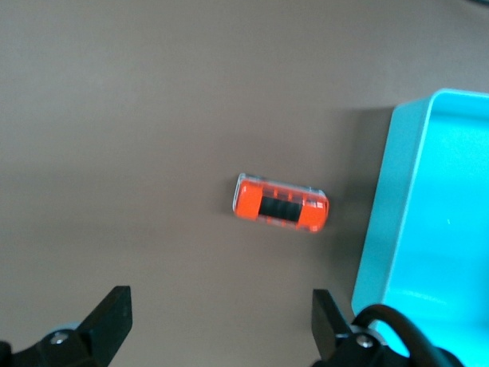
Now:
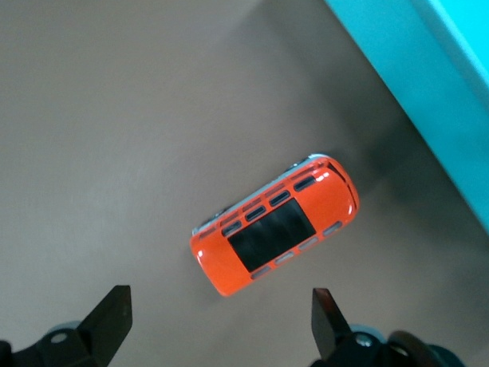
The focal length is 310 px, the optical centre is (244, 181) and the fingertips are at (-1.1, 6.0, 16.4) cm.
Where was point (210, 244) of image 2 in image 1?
[252, 189]
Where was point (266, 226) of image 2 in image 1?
[282, 205]
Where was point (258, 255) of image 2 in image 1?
[268, 212]
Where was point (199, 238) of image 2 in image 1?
[248, 183]
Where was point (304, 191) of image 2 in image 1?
[307, 205]
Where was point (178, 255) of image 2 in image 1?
[221, 180]
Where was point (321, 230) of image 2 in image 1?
[299, 225]
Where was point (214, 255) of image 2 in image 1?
[249, 195]
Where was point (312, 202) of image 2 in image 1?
[307, 211]
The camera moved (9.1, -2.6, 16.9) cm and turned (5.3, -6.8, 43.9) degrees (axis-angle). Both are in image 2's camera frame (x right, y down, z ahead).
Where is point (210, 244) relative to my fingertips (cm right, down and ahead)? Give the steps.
In image 1: (252, 189)
Lens distortion: small
Without the rotation = (252, 189) rotated by (-5.3, 6.8, -43.9) degrees = (300, 194)
Shift in x = 300 − 210 = 90 px
Pixels from centre = 300 − 244 = 56 px
Depth = (focal length × move right − pixels from centre × move ahead) ÷ shift = (310 × 9.1 − 56 × 16.9) ÷ 90 = (2821 − 946.4) ÷ 90 = 1874.6 ÷ 90 = 20.8 cm
Right of the camera = (x − centre x) × depth ÷ focal length = (210 − 244) × 20.8 ÷ 310 = -2.3 cm
Down from the camera = (y − centre y) × depth ÷ focal length = (244 − 181) × 20.8 ÷ 310 = 4.2 cm
Offset = (right, down, depth) − fingertips = (-2.3, 4.2, 20.8) − (-1.1, 6.0, 16.4) = (-1.2, -1.8, 4.4) cm
Would closing now pinch that exact spot? no
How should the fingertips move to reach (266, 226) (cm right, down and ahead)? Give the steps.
In image 1: (282, 205)
Lens distortion: small
Without the rotation = (282, 205) rotated by (-5.3, 6.8, -43.9) degrees = (334, 184)
Shift in x = 334 − 266 = 68 px
Pixels from centre = 334 − 244 = 90 px
Depth = (focal length × move right − pixels from centre × move ahead) ÷ shift = (310 × 9.1 − 90 × 16.9) ÷ 68 = (2821 − 1521) ÷ 68 = 1300 ÷ 68 = 19.1 cm
Right of the camera = (x − centre x) × depth ÷ focal length = (266 − 244) × 19.1 ÷ 310 = 1.4 cm
Down from the camera = (y − centre y) × depth ÷ focal length = (226 − 181) × 19.1 ÷ 310 = 2.8 cm
Offset = (right, down, depth) − fingertips = (1.4, 2.8, 19.1) − (-1.1, 6.0, 16.4) = (2.5, -3.2, 2.7) cm
Would closing now pinch that exact spot? no
